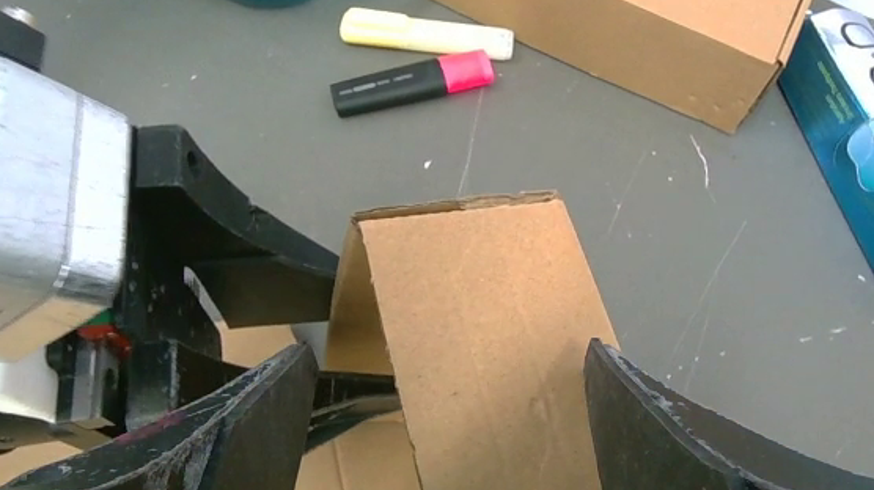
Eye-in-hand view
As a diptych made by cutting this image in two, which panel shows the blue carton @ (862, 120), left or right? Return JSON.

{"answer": "right"}

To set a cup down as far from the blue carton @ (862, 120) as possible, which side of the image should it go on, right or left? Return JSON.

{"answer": "left"}

